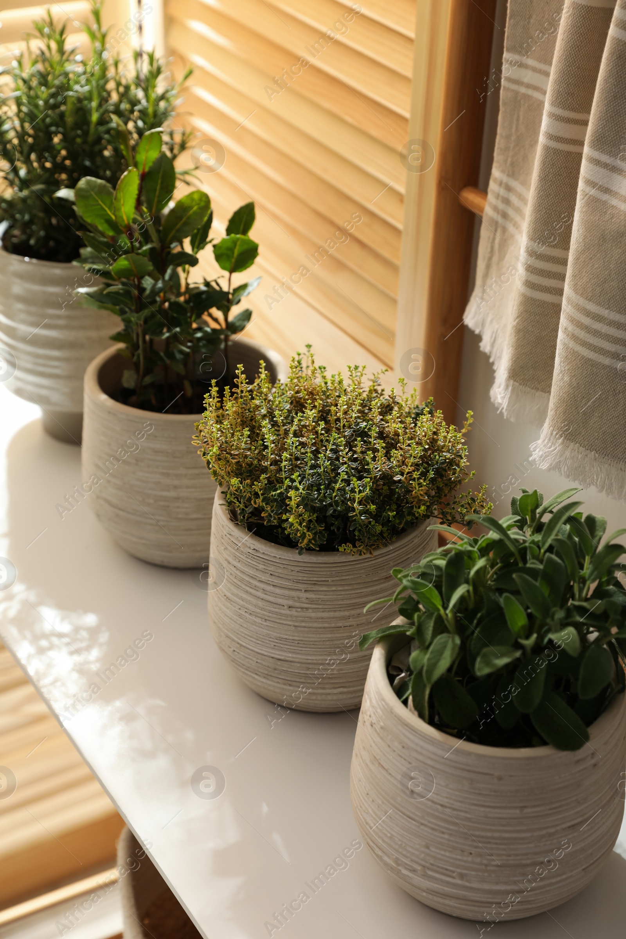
the green foliage at (331, 457) tip-to-tip length:
184 mm.
nearer the camera, the ribbed ceramic pot at (299, 612) or the sage leaf at (595, 670):
The sage leaf.
the sage leaf at (595, 670) width across:
17 mm.
farther from viewpoint the green foliage at (331, 457) vs the wooden louvered panel at (286, 99):
The wooden louvered panel.
